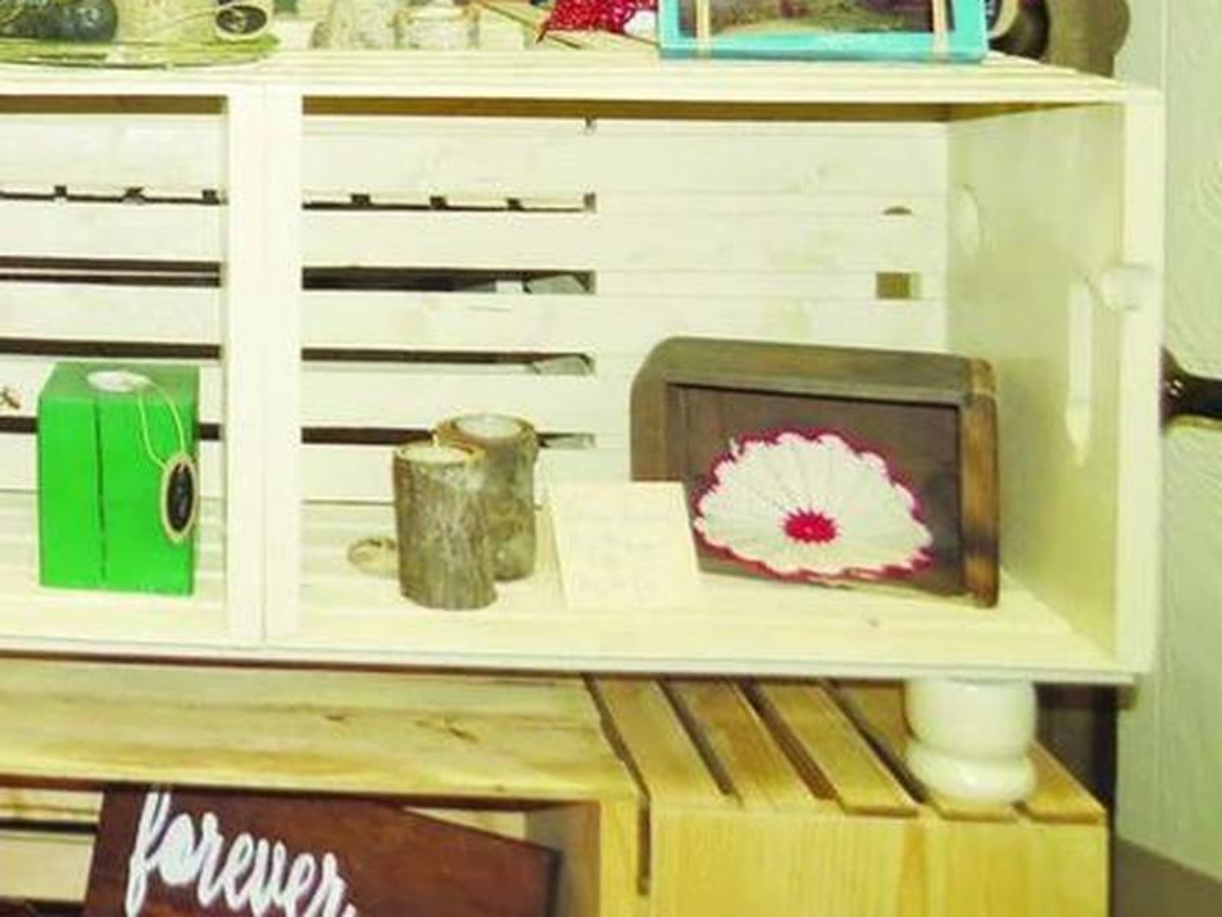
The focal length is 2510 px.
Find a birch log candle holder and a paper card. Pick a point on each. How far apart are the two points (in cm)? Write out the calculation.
Birch log candle holder: pixel (443, 526), depth ≈ 134.8 cm
Paper card: pixel (623, 546), depth ≈ 139.5 cm
Gap across the image ≈ 9.8 cm
Depth gap = 139.5 - 134.8 = 4.7 cm
Distance = √(gap across the image² + depth gap²) = √(9.8² + 4.7²) = 10.9 cm
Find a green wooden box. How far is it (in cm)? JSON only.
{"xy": [118, 479], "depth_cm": 137.8}
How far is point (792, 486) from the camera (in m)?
1.46
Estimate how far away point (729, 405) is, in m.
1.46
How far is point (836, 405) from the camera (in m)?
1.45
